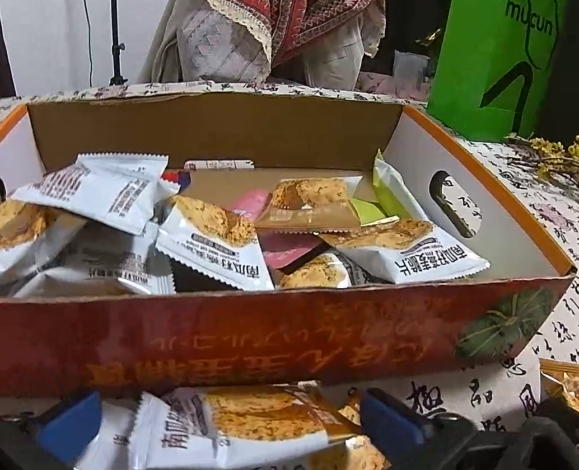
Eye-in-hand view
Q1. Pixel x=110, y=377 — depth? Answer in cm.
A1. 15.3 cm

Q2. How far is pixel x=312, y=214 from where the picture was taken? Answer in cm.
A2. 25.0 cm

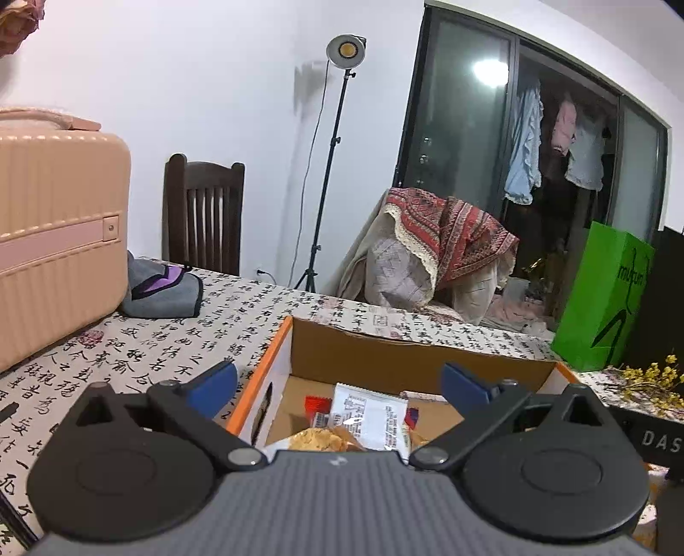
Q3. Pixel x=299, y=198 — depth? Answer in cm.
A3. 173.5 cm

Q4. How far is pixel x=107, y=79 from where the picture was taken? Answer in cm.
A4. 36.6 cm

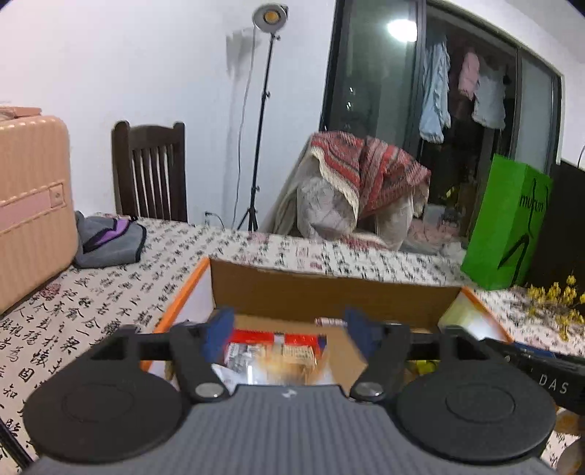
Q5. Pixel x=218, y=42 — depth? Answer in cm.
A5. 113.1 cm

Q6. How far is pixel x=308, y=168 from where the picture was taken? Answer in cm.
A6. 106.7 cm

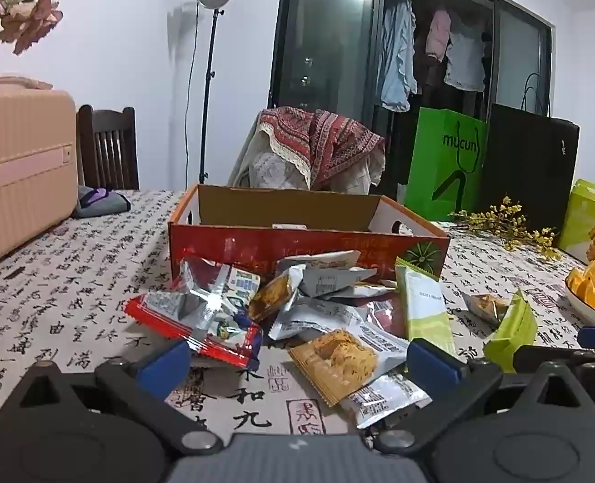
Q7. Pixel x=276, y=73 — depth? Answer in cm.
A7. 195.0 cm

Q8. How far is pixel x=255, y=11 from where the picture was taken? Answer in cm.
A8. 170.1 cm

